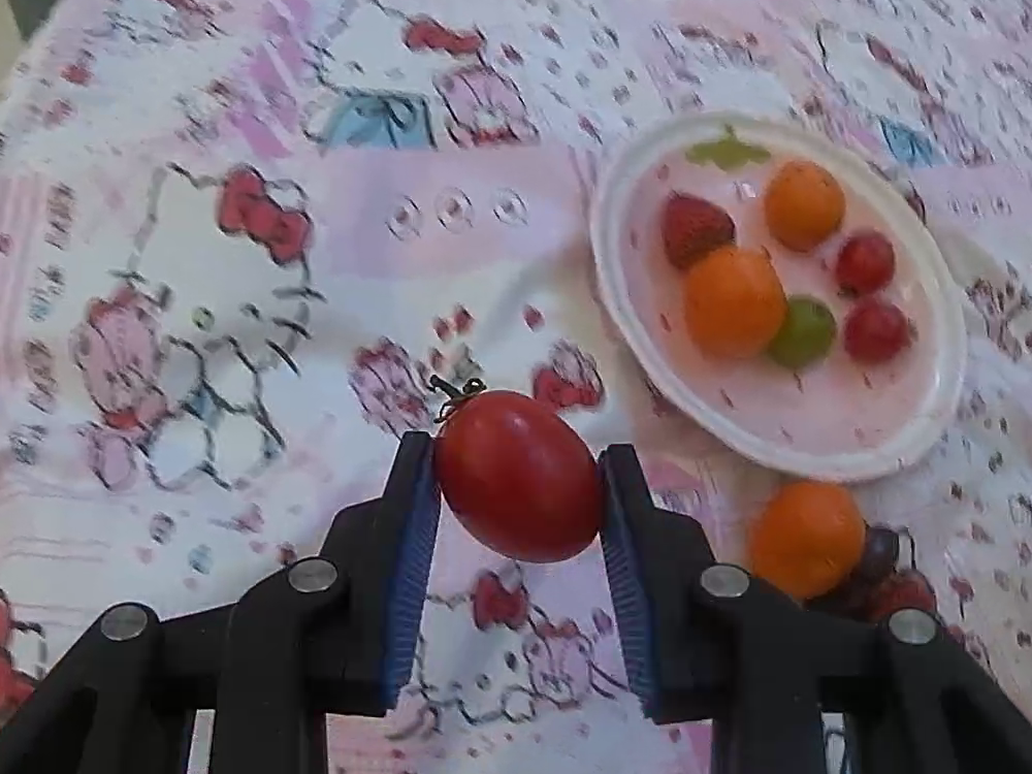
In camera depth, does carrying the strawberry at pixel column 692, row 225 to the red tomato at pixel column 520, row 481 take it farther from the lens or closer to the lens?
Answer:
Closer
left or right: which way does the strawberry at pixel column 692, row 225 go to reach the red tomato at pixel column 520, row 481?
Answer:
Left
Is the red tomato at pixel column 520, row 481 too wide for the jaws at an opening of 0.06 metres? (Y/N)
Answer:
N
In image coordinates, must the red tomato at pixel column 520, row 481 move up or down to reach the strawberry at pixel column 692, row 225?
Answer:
Up
